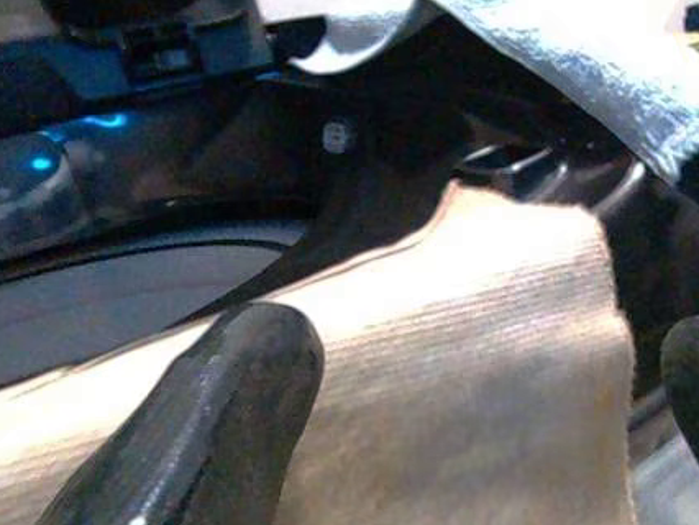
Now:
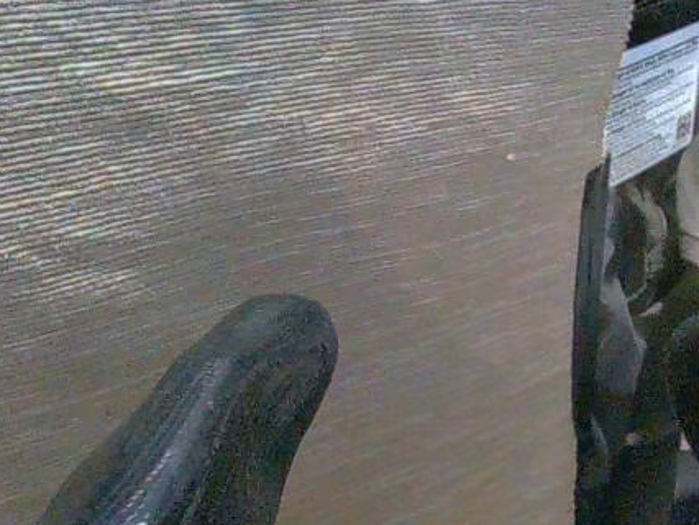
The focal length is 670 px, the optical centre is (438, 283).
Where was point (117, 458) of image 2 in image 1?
on the gripper
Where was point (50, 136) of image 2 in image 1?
out of view
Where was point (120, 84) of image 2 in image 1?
out of view
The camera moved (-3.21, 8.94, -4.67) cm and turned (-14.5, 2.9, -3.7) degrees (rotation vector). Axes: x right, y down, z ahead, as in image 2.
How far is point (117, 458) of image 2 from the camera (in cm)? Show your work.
Same point in image 1: it moves with the camera, so can't triangulate
Estimated depth: about 6.2 cm
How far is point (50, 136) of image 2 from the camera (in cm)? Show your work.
Same point in image 1: out of view, so can't triangulate
Estimated depth: about 14.4 cm
